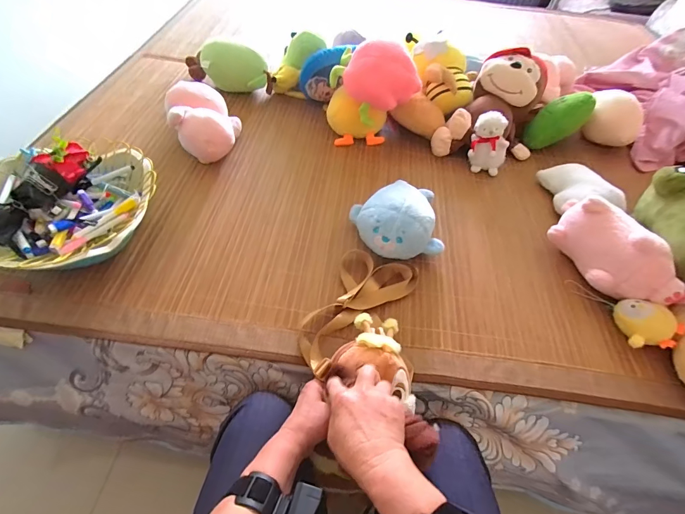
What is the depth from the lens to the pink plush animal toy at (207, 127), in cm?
79.1
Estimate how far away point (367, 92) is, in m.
0.777
